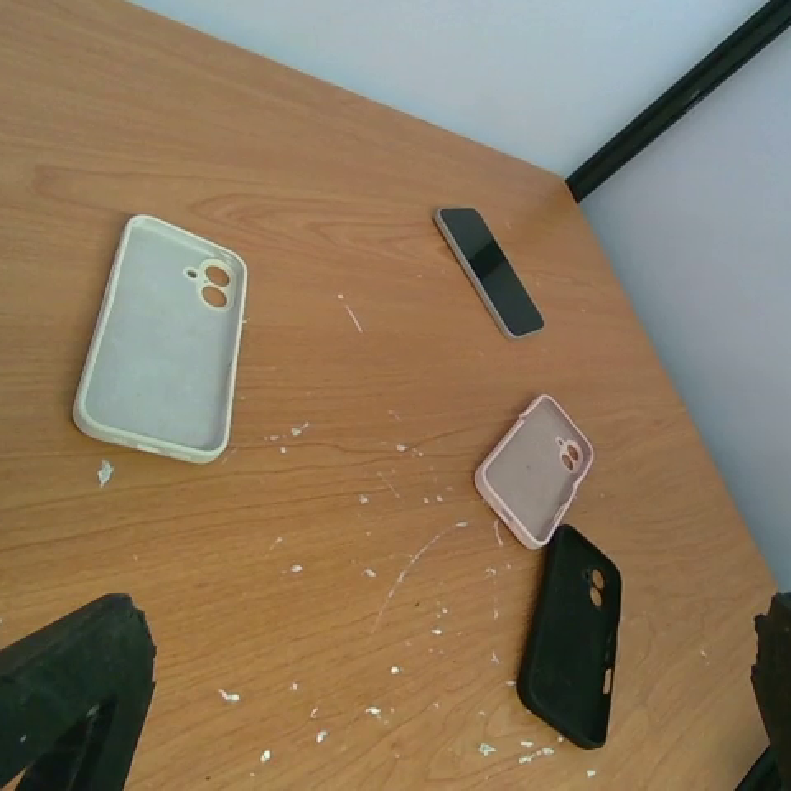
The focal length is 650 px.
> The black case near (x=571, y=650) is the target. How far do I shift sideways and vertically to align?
To line the gripper up with the black case near (x=571, y=650), it should move 8.6 centimetres to the right and 28.0 centimetres down.
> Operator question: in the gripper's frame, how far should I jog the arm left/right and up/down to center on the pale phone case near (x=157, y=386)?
In the gripper's own frame, pointing the fingers straight at the pale phone case near (x=157, y=386) calls for a shift of 15.7 centimetres to the left and 6.7 centimetres down.
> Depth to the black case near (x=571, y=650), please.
In this image, the depth of the black case near (x=571, y=650) is roughly 45.4 centimetres.
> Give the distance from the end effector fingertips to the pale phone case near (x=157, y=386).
Measured at the fingertips, my distance to the pale phone case near (x=157, y=386) is 29.6 centimetres.
